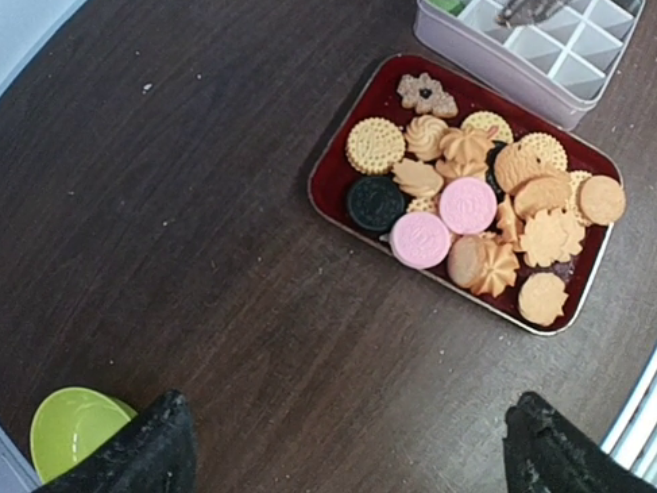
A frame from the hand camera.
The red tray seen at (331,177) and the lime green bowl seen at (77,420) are 0.298 metres apart.
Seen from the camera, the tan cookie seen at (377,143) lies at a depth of 0.368 metres.
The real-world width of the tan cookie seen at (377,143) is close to 0.049 metres.
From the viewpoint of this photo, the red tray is 0.366 metres away.
